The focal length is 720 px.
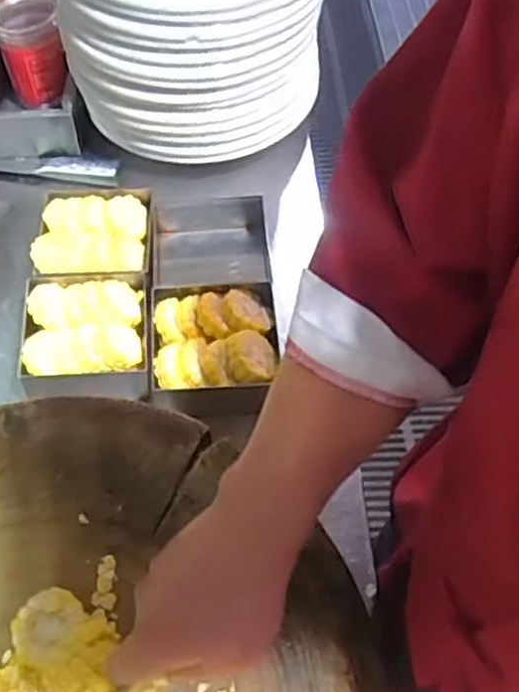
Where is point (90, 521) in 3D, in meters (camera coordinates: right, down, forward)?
(-0.135, 0.138, 0.553)

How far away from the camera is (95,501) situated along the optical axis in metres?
0.558

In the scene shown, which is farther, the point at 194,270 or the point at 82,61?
the point at 194,270

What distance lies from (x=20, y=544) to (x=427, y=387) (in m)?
0.333

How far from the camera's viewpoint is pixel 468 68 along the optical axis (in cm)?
33.5

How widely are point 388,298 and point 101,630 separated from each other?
0.290 metres

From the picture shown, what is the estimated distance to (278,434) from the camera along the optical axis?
0.427 meters

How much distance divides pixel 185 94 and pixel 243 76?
0.064m

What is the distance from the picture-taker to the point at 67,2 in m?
0.709

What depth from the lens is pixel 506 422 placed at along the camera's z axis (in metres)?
0.334

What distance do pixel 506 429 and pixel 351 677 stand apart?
254mm

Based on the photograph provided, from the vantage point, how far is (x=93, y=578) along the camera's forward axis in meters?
0.535

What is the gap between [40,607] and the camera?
1.658 feet

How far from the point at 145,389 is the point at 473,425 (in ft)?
1.294

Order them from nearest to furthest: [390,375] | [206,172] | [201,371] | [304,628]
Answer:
[390,375], [304,628], [201,371], [206,172]

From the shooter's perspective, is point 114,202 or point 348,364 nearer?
point 348,364

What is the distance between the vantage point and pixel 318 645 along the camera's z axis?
0.511 metres

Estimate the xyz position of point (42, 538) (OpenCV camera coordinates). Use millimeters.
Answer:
(-172, 151, 547)

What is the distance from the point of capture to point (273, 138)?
2.879 ft

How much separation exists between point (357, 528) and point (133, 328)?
11.13 inches

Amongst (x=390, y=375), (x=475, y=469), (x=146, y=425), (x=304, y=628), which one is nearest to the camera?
(x=475, y=469)

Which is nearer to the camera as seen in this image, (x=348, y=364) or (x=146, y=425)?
(x=348, y=364)

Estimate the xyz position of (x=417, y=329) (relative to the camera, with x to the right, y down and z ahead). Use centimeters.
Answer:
(8.5, -1.0, 41.4)
